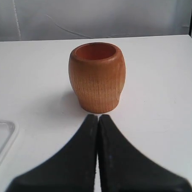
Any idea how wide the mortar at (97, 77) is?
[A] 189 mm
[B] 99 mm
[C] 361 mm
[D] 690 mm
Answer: B
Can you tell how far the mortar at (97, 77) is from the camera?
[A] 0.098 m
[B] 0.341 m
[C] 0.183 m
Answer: B
